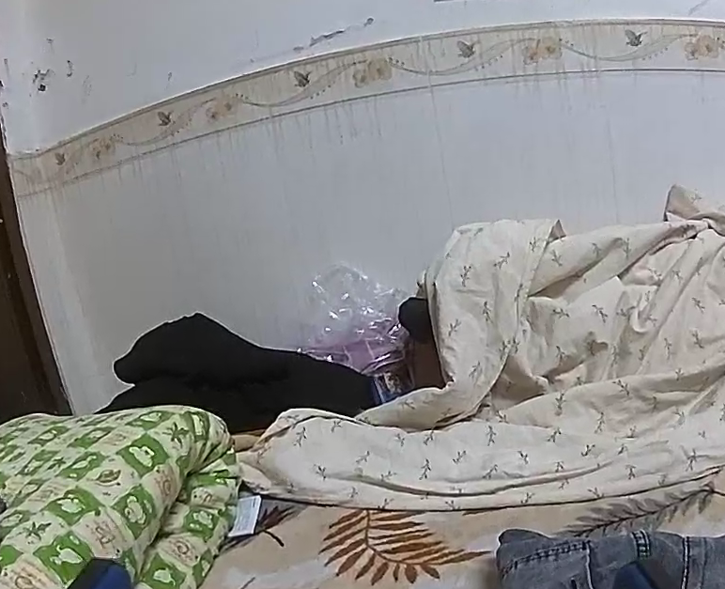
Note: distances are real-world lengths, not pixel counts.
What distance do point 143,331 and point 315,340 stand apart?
522 millimetres

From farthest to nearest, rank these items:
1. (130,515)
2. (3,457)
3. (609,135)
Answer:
(609,135) > (3,457) > (130,515)

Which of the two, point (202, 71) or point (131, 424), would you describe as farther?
point (202, 71)

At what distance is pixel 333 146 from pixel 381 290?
0.922 feet

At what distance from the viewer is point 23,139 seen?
1136mm

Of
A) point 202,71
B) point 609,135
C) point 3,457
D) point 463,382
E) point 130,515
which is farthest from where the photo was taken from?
point 202,71

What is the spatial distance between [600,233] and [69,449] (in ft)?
2.242

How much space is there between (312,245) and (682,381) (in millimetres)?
696

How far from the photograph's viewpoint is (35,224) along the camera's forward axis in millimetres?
1167

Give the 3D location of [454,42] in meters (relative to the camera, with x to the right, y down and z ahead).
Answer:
(0.157, -0.451, 0.946)

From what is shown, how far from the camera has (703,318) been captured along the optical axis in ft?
2.202

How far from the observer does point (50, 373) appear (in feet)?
3.861

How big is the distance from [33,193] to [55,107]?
20.8cm

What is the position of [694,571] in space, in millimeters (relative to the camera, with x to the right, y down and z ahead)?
(245, 192, 334)

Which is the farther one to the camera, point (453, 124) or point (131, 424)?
point (453, 124)

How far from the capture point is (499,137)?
96.6 centimetres

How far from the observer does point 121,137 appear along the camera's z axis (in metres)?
1.133

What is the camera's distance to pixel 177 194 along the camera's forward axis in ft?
3.710

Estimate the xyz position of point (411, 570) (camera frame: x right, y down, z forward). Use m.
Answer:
(0.046, 0.253, 0.487)

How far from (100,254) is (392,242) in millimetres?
660

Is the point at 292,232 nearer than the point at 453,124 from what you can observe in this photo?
No

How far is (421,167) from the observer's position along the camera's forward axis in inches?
39.75

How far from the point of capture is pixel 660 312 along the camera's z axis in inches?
26.82
